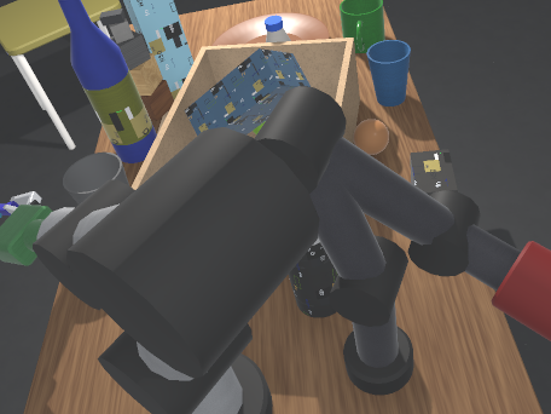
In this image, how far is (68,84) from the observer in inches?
106.85

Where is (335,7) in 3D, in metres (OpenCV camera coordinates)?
(0.130, -0.433, 1.238)

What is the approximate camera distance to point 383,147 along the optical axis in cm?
86.2

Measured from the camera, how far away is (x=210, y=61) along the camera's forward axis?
984 millimetres

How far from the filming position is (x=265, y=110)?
2.790 ft

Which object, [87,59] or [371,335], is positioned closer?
[371,335]

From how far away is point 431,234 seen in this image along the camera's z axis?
0.519 m

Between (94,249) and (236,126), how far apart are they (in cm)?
59.4

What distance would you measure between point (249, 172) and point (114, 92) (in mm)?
650

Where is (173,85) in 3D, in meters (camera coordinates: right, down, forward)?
(-0.192, -0.229, 1.083)

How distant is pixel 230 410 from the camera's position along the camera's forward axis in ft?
1.912

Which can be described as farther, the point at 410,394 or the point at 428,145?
the point at 428,145

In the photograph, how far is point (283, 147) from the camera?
1.310ft

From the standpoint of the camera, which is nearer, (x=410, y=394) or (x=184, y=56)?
(x=410, y=394)

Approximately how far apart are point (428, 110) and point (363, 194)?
5.687ft

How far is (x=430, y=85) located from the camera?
7.183ft

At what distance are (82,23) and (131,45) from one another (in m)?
0.145

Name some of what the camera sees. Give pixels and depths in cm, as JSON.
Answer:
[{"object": "ball", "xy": [371, 136], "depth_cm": 84.9}, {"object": "mug", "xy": [365, 23], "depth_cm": 104.9}, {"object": "box", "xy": [247, 92], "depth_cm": 80.3}, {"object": "bottle", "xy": [105, 79], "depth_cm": 87.1}]
